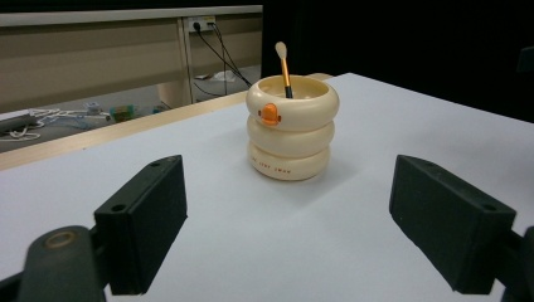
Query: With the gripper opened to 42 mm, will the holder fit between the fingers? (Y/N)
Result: N
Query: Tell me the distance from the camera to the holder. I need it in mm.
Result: 274 mm
